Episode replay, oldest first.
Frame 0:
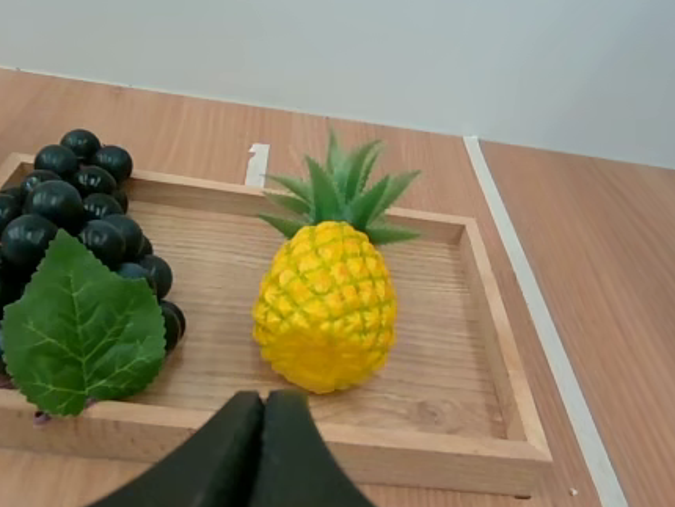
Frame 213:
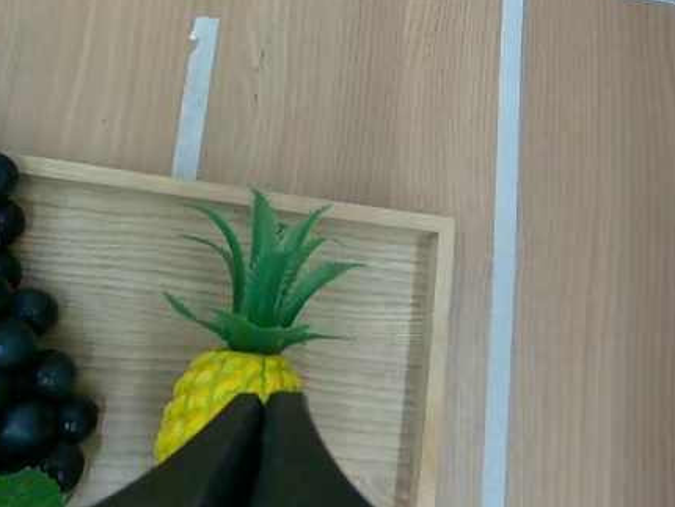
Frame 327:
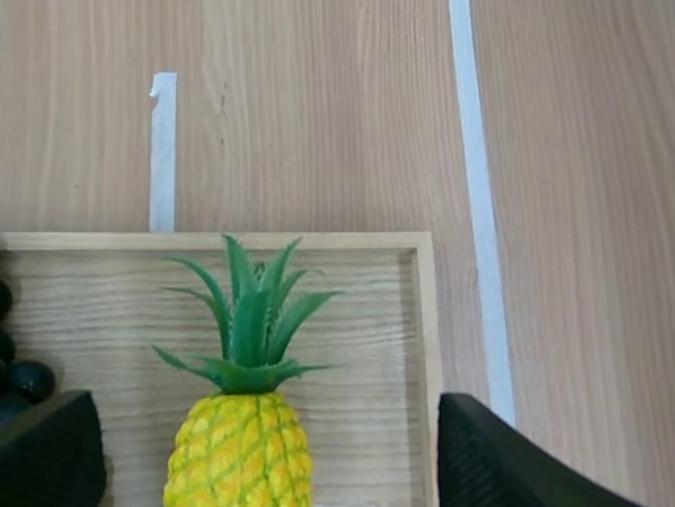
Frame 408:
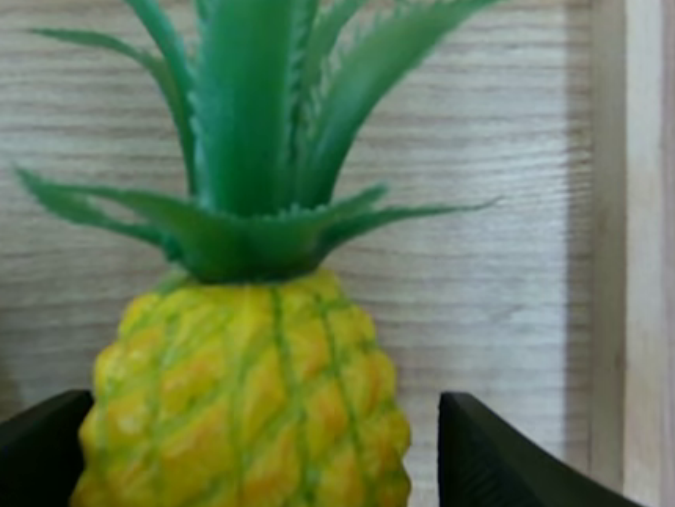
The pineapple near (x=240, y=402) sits 8 centimetres from the camera.
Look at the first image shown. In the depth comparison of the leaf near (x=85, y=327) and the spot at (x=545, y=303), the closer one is the leaf near (x=85, y=327).
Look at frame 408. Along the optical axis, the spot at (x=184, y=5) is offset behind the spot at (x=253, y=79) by 6 centimetres.
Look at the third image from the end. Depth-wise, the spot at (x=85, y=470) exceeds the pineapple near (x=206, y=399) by 4 centimetres.
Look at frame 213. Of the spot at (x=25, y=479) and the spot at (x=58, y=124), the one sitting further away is the spot at (x=58, y=124).
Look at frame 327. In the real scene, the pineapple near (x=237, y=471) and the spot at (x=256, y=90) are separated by 20 centimetres, point to point.
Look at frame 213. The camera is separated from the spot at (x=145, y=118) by 30 centimetres.
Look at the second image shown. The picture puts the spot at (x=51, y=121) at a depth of 29 centimetres.
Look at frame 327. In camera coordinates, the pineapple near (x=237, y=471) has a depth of 22 centimetres.
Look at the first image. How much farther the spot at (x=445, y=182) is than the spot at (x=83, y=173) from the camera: 14 centimetres.
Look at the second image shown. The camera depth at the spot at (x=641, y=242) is 33 centimetres.
